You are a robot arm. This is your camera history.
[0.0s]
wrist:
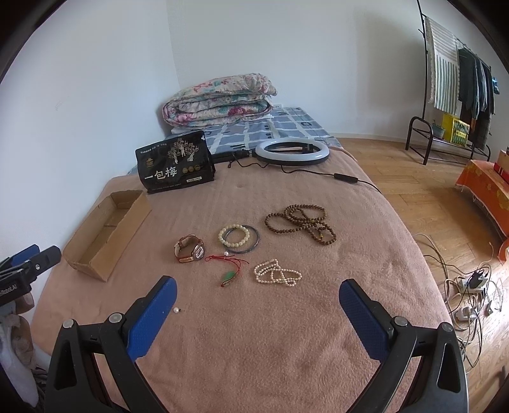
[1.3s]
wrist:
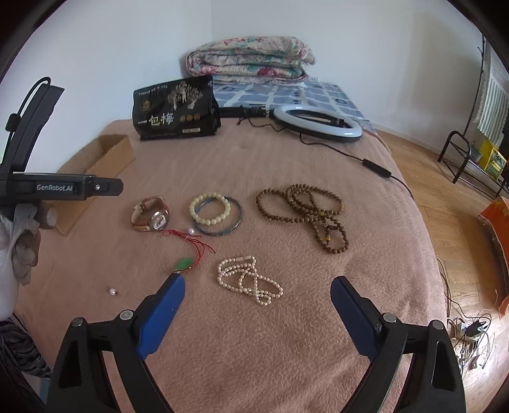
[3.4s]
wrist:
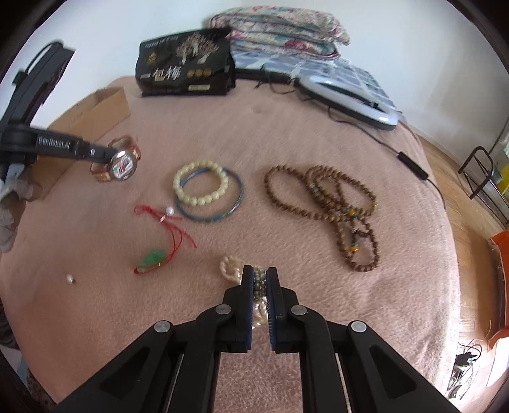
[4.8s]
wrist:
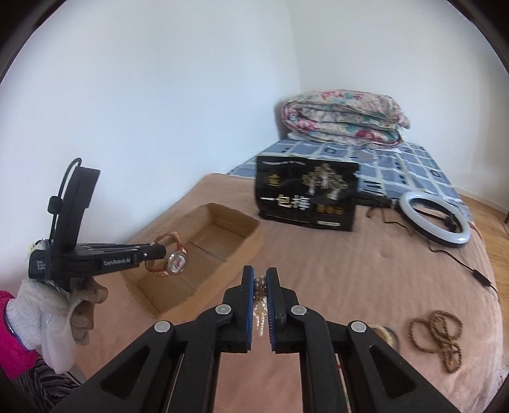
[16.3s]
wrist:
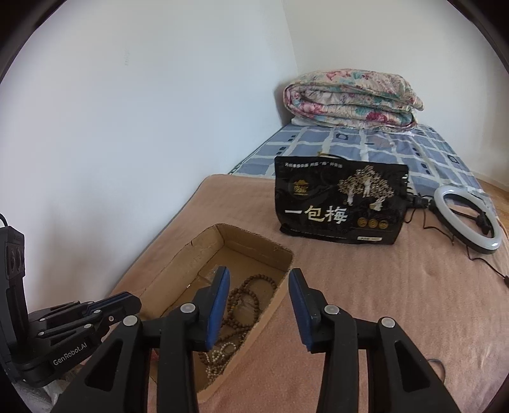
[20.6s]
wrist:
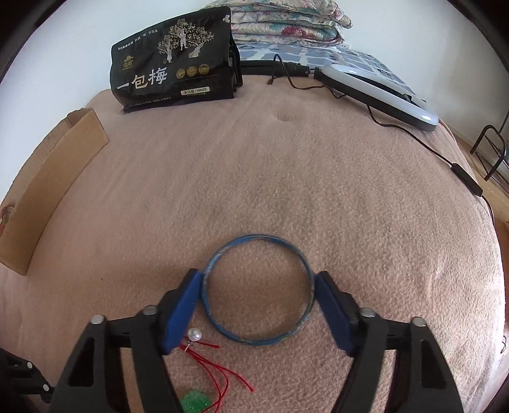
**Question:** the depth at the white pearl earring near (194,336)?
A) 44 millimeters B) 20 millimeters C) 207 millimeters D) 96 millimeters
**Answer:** D)

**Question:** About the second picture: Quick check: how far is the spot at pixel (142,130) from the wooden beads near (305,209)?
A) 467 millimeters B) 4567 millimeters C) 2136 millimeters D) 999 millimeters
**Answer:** A)

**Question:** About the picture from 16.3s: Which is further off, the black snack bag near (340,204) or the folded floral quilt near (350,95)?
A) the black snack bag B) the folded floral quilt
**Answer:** B)

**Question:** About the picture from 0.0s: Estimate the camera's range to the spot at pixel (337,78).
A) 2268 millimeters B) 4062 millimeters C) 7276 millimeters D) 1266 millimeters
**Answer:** D)

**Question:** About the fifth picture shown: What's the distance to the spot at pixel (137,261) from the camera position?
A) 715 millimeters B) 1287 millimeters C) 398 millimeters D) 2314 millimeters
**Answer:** C)

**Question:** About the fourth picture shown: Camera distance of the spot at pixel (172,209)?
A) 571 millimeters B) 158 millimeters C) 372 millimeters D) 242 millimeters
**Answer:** A)

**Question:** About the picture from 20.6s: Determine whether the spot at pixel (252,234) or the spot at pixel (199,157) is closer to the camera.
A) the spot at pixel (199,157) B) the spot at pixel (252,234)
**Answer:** B)

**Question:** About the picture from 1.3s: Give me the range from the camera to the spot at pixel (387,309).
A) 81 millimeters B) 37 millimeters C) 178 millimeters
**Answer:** C)

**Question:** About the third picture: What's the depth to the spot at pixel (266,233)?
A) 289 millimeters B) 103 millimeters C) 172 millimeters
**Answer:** C)

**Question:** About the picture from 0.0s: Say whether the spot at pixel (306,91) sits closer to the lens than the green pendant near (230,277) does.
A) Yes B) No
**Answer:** B)

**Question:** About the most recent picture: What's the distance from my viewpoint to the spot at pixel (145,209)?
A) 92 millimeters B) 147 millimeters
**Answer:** B)

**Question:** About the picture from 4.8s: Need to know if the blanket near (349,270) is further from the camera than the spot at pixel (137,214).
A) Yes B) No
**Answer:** B)

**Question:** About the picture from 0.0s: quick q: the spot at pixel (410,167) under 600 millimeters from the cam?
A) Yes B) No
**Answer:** B)

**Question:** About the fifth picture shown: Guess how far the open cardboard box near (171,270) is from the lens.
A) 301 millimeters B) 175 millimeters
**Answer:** A)

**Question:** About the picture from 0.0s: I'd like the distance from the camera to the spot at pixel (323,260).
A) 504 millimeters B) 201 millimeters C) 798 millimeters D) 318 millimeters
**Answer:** D)

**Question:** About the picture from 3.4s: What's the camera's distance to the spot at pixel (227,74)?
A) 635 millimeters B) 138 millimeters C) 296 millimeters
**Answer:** C)

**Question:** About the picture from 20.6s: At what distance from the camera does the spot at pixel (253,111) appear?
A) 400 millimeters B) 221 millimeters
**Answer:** B)

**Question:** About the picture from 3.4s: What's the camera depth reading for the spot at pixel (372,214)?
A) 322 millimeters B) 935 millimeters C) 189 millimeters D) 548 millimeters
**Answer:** C)

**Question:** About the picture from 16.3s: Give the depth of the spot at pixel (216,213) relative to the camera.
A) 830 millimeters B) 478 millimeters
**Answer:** B)

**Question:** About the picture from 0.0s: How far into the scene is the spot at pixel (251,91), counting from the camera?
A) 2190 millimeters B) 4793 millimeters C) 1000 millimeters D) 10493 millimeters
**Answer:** C)

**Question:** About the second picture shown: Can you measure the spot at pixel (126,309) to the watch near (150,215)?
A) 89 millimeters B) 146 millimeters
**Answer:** B)

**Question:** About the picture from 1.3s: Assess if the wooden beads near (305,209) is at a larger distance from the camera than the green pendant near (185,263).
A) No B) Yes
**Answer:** B)

